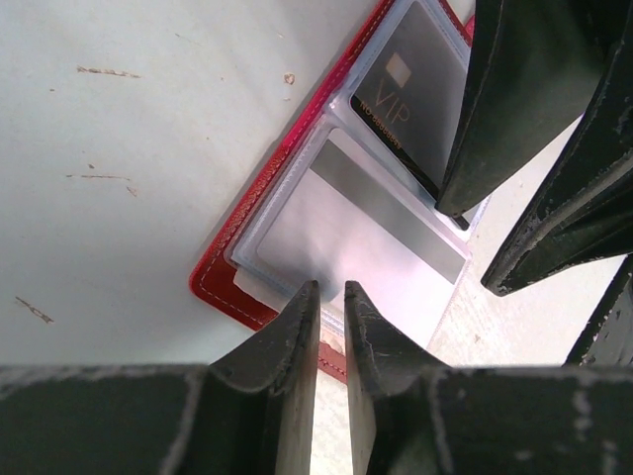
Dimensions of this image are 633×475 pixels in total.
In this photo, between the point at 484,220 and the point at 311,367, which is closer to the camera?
the point at 311,367

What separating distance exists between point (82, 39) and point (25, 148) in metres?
0.03

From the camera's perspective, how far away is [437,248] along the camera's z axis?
0.18m

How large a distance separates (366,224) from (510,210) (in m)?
0.11

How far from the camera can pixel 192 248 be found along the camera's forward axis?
5.34 inches

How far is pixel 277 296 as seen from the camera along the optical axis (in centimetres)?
14.8

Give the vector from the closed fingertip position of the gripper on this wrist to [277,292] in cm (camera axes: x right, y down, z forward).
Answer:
(-1.8, 0.1, -0.1)

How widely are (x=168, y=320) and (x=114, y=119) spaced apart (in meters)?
0.06

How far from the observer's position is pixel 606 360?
1.017ft

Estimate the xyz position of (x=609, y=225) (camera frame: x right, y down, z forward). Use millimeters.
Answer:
(92, -4, 128)

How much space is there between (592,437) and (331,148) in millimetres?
132

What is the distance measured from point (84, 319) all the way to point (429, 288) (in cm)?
12.6

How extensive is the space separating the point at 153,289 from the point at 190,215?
25mm

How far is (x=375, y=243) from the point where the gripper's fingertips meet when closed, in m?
0.03

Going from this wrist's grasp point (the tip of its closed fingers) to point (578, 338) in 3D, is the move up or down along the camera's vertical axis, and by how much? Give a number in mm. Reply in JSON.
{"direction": "down", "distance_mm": 53}

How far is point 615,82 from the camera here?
89mm

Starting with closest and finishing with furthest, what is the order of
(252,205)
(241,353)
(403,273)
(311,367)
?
(241,353)
(311,367)
(252,205)
(403,273)

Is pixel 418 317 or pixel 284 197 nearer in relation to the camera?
pixel 284 197

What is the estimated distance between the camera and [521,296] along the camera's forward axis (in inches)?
9.53

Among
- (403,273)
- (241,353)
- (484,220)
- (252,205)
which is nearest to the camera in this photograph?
(241,353)

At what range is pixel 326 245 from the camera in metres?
0.15

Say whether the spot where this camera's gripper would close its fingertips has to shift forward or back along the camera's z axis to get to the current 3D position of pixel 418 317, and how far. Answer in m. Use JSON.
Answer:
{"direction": "forward", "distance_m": 0.026}

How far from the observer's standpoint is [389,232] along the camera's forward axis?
0.17 metres

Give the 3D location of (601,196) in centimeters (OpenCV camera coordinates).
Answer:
(8.0, -1.1, 11.4)

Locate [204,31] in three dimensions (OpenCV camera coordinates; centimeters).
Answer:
(-3.4, -6.3, 13.2)

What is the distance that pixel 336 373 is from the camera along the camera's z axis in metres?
0.17

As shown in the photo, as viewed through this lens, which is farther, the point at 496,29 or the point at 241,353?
the point at 496,29
